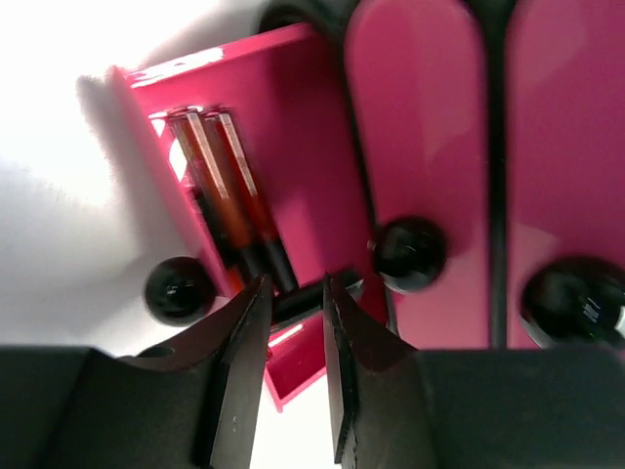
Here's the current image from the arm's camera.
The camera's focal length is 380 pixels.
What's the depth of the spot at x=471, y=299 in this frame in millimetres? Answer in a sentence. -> It's 151 mm away.
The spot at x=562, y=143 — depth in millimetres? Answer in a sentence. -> That's 101 mm.
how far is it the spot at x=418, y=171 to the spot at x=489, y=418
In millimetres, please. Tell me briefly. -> 121 mm
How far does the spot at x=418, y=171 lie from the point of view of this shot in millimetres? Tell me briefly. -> Roughly 142 mm from the viewpoint.
